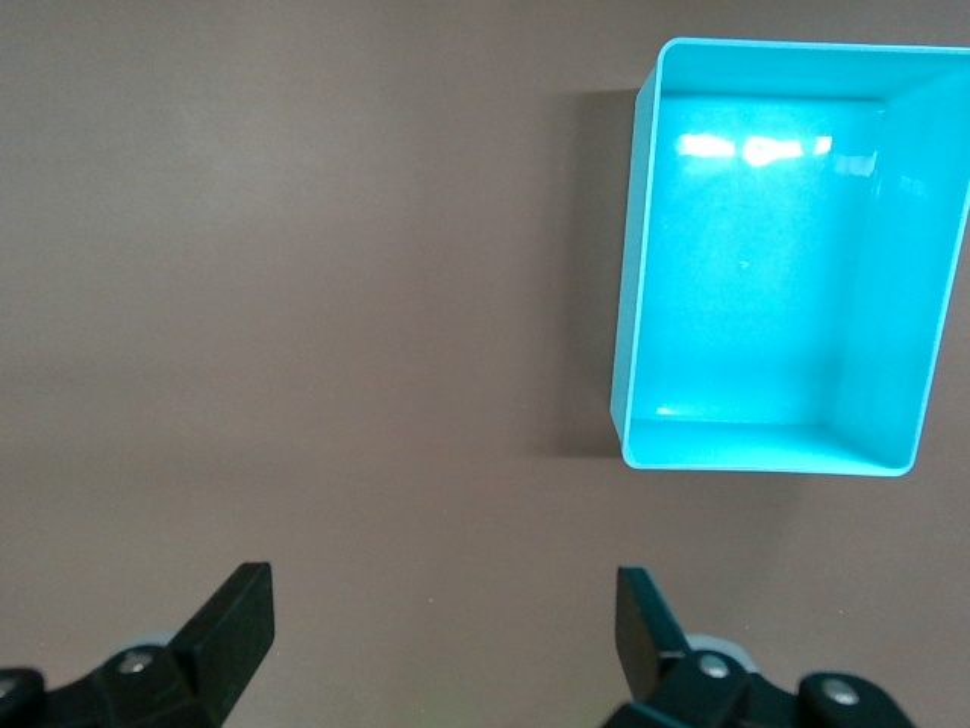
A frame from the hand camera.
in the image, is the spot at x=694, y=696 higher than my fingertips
No.
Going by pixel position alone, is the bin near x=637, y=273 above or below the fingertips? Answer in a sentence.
The bin near x=637, y=273 appears above the fingertips in the image.
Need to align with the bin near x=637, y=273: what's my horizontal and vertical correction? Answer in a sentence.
Move the gripper 129mm to the right and 97mm up.
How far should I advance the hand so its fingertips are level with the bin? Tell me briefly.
305mm ahead.
